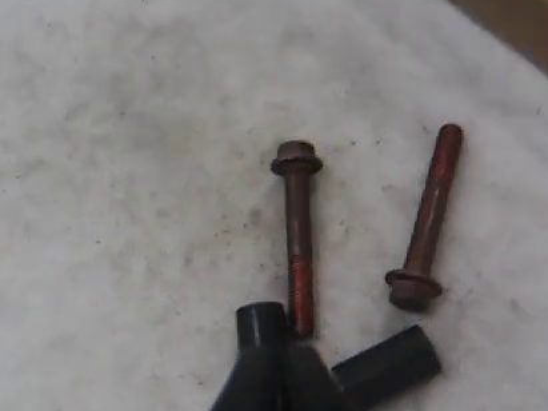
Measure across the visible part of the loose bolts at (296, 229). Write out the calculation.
True size ~ 7.4 cm
Endpoints: (296, 140), (296, 336)
Apparent size = 336 - 140 = 196 px
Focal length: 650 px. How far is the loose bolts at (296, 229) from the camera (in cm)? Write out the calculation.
Depth = focal length * true size / apparent size = 650 * 7.4 / 196 = 24.5 cm
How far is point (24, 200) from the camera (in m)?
0.270
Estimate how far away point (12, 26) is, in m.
0.306
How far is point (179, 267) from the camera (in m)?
0.251
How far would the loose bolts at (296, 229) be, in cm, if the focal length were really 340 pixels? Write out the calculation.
Depth = focal length * true size / apparent size = 340 * 7.4 / 196 = 12.8 cm
